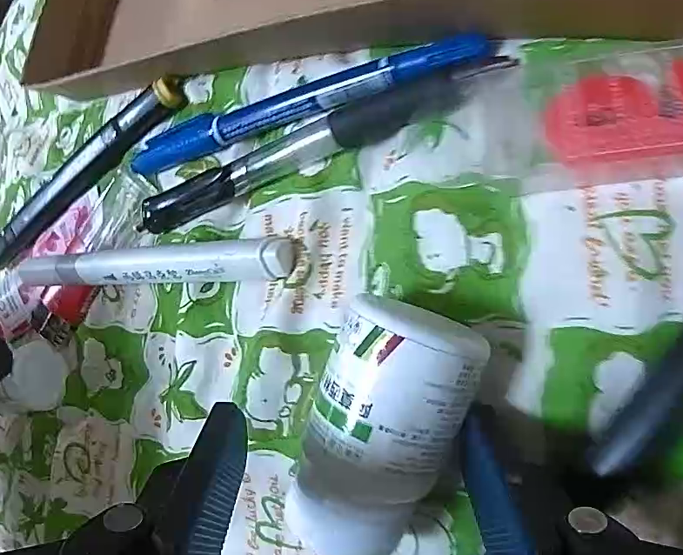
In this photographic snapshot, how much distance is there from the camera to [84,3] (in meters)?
0.236

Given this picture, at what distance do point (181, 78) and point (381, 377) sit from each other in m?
0.156

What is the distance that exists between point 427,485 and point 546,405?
0.032 meters

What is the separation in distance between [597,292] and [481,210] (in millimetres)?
35

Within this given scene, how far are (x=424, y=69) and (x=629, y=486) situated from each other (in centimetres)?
11.3

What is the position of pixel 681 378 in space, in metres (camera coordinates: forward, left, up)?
(0.086, -0.065, -0.019)

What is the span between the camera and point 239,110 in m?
0.167

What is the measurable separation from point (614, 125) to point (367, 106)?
0.067 m

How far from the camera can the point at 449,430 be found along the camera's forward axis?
10.2 cm

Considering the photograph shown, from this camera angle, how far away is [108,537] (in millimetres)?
71

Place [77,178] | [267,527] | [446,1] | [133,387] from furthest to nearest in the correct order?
1. [77,178]
2. [133,387]
3. [267,527]
4. [446,1]

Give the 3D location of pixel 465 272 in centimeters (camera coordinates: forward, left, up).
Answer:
(12.6, -2.9, 0.1)

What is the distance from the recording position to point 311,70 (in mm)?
165

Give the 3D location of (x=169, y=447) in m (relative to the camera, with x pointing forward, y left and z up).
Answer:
(0.170, 0.059, -0.057)

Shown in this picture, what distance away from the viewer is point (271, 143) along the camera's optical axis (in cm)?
16.2

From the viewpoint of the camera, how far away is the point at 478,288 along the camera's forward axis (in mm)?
123

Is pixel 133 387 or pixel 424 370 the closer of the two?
pixel 424 370

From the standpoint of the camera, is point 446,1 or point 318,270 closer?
point 446,1

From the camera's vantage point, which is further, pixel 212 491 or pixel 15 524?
pixel 15 524

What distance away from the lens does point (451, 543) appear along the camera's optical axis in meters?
0.117

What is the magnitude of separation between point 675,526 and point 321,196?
127 millimetres

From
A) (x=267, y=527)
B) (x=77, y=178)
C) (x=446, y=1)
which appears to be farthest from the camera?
(x=77, y=178)

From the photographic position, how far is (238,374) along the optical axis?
159 millimetres
